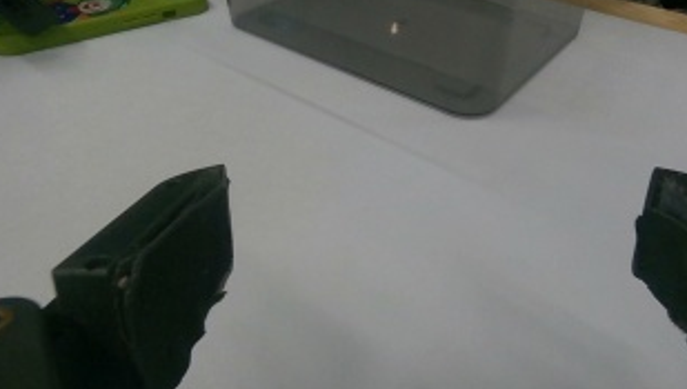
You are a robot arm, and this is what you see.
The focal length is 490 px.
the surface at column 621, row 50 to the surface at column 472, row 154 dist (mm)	170
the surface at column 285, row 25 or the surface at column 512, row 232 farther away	surface at column 285, row 25
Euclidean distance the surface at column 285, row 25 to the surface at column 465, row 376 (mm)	252
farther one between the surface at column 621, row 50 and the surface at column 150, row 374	surface at column 621, row 50
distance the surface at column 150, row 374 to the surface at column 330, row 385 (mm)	109
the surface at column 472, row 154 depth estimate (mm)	246
